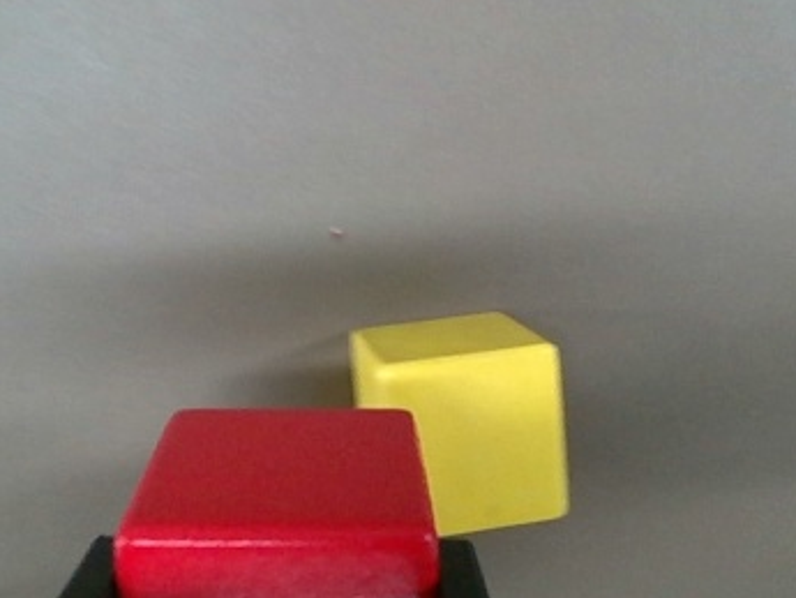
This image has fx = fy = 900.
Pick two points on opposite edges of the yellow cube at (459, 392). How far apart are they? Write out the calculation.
Real size ≈ 6.2 cm
Edges: (450, 317), (476, 530)
Size in pixels = √((476 − 450)² + (530 − 317)²) = 215 px
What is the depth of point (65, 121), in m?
0.259
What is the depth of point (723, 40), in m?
0.283
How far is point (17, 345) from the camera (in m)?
0.265
